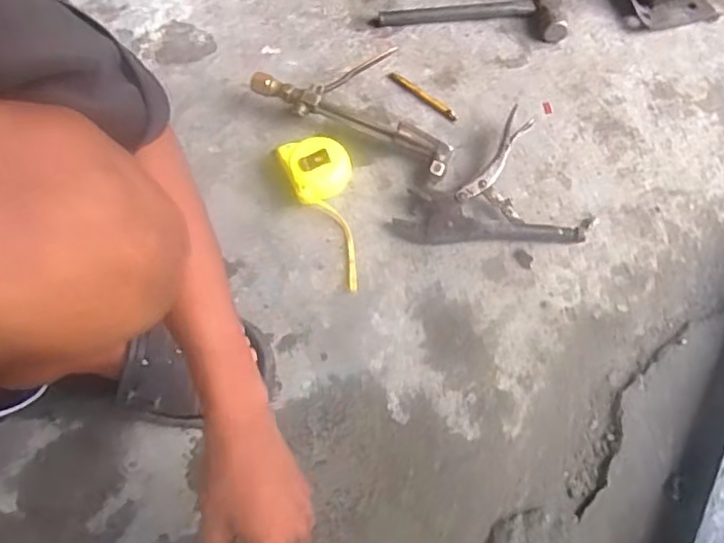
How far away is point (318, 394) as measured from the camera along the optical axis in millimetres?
631

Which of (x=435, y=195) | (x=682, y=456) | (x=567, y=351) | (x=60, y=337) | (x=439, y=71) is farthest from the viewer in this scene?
(x=439, y=71)

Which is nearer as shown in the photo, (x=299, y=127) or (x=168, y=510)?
(x=168, y=510)

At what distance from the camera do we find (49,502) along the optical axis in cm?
59.0

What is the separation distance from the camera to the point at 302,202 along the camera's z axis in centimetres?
69.2

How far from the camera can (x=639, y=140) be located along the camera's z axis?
0.730 m

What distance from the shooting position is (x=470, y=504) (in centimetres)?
58.6

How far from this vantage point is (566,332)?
64.4cm

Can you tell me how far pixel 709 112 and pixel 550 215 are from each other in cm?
27.4

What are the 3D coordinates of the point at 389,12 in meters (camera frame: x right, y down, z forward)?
(0.041, -0.376, 0.822)

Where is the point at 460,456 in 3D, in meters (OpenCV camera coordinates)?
(0.096, 0.170, 0.603)

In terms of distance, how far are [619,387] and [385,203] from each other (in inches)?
12.68

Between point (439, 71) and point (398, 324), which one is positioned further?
point (439, 71)

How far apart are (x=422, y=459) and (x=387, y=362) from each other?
0.097 meters

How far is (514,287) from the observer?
0.669 metres

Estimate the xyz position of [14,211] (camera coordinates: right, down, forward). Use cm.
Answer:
(-10.6, -2.0, 19.2)

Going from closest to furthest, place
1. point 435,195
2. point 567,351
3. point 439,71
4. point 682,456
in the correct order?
point 682,456, point 567,351, point 435,195, point 439,71

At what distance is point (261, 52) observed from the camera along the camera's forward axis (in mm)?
811

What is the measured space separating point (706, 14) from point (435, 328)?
2.019 feet

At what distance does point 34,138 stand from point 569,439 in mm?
548

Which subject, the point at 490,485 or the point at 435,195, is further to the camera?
the point at 435,195

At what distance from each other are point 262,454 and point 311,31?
590 millimetres

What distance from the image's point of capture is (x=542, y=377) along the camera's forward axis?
2.062ft
